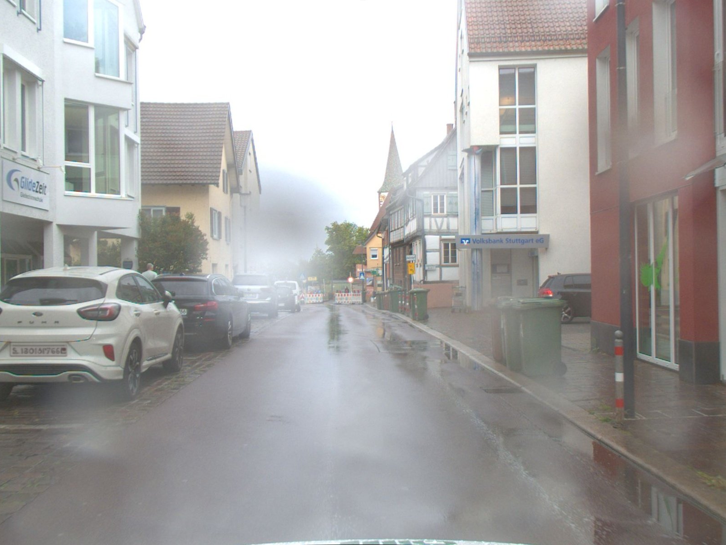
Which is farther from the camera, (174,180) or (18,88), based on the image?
(174,180)

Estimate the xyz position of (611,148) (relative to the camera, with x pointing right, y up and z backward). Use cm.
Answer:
(451, 214, -1332)

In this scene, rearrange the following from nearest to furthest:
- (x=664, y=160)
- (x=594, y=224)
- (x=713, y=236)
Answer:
(x=713, y=236) → (x=664, y=160) → (x=594, y=224)

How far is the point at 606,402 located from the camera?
8.15 m

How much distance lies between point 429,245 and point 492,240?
1541 centimetres

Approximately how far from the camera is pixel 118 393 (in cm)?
816

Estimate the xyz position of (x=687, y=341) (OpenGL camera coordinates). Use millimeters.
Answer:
(4304, -875, -9734)

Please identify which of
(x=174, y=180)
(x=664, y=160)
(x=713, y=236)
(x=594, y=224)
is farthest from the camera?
(x=174, y=180)

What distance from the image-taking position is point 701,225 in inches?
373

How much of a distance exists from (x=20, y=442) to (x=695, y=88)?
9.07 m

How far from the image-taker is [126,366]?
8.31 meters

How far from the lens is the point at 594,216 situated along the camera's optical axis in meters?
13.9

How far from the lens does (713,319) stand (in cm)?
946

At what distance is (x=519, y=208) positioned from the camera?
31256 mm

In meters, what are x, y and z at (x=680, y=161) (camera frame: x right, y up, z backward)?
(4.30, 1.43, -9.92)

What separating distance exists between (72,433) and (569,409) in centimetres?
543

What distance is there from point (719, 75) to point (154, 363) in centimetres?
816

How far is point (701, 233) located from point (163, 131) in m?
36.2

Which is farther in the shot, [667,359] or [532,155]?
[532,155]

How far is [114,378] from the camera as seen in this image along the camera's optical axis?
8203 mm

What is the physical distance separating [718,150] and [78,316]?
8087mm

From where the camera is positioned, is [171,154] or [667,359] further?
[171,154]

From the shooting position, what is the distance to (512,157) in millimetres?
27789
